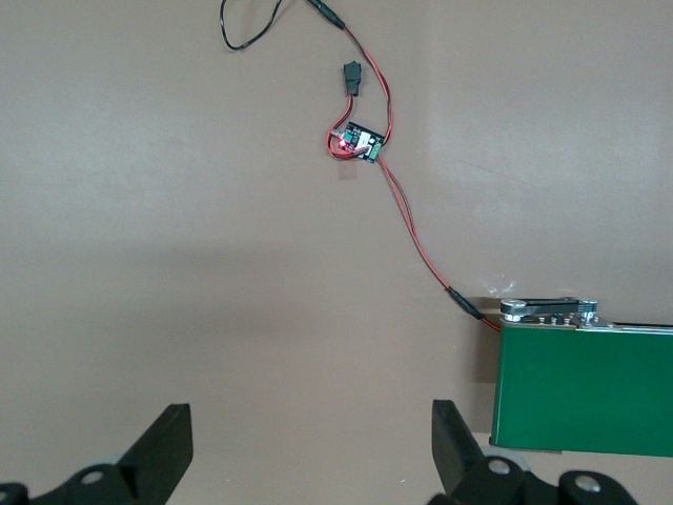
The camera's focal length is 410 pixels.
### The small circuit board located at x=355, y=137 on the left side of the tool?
Nope.

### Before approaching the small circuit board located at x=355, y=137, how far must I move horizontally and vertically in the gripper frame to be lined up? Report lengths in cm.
right: 2.9, up: 17.9

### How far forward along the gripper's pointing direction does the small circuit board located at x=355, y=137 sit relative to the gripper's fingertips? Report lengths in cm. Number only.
35.3

